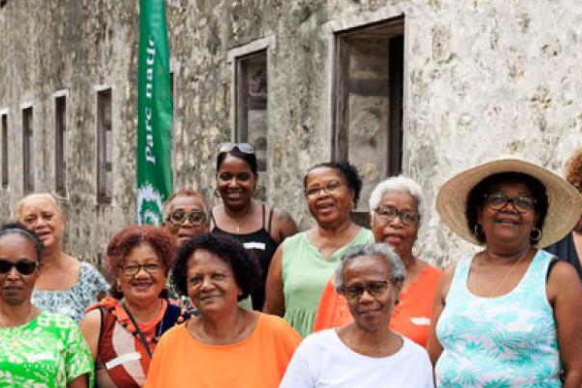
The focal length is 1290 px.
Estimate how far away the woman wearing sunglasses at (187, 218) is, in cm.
505.9
